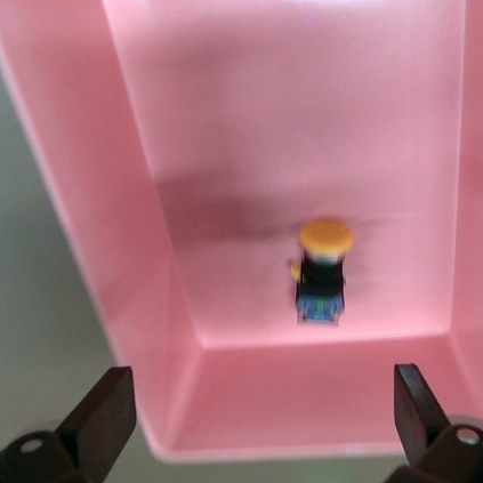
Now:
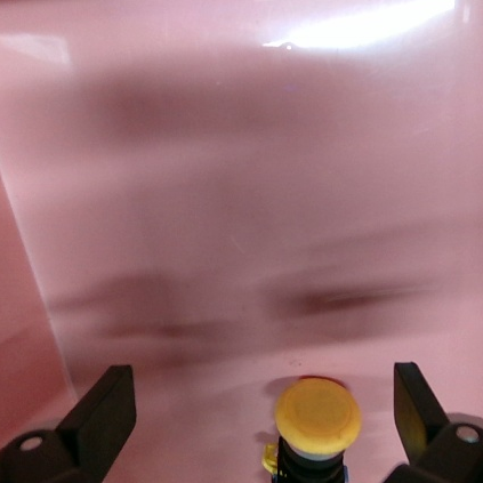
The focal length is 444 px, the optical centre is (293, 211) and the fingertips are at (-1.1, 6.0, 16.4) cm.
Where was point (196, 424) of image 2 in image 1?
[248, 255]
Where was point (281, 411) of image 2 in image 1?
[303, 234]
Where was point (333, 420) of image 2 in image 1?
[336, 237]
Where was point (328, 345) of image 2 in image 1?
[333, 196]
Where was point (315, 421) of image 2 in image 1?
[325, 237]
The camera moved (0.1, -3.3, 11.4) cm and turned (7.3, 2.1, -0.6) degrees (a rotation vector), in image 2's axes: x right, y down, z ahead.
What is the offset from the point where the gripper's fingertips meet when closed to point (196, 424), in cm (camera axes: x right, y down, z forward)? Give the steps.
Same point in image 1: (248, 255)
Lens distortion: small
With the camera's turn undone = (248, 255) rotated by (-7.3, -2.1, 0.6) degrees = (230, 313)
Shift in y = 313 - 424 = -111 px
Pixels from centre = 313 - 211 = 102 px
Depth = (focal length * move down - pixels from centre * move ahead) / shift = (444 * (-3.3) - 102 * 11.4) / (-111) = (-1465.2 - 1162.8) / (-111) = -2628 / (-111) = 23.7 cm
Right of the camera = (x - centre x) * depth / focal length = (196 - 293) * 23.7 / 444 = -5.2 cm
Down from the camera = (y - centre y) * depth / focal length = (424 - 211) * 23.7 / 444 = 11.4 cm
From the fingertips = (right, down, depth) - fingertips = (-5.2, 11.4, 23.7) - (-1.1, 6.0, 16.4) = (-4.1, 5.4, 7.3) cm
Between the fingers? no
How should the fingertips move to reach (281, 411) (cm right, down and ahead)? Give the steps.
Same point in image 1: (303, 234)
Lens distortion: small
With the camera's turn undone = (303, 234) rotated by (-7.3, -2.1, 0.6) degrees = (286, 291)
Shift in y = 291 - 411 = -120 px
Pixels from centre = 291 - 211 = 80 px
Depth = (focal length * move down - pixels from centre * move ahead) / shift = (444 * (-3.3) - 80 * 11.4) / (-120) = (-1465.2 - 912) / (-120) = -2377.2 / (-120) = 19.8 cm
Right of the camera = (x - centre x) * depth / focal length = (281 - 293) * 19.8 / 444 = -0.5 cm
Down from the camera = (y - centre y) * depth / focal length = (411 - 211) * 19.8 / 444 = 8.9 cm
From the fingertips = (right, down, depth) - fingertips = (-0.5, 8.9, 19.8) - (-1.1, 6.0, 16.4) = (0.6, 2.9, 3.4) cm
Between the fingers? no
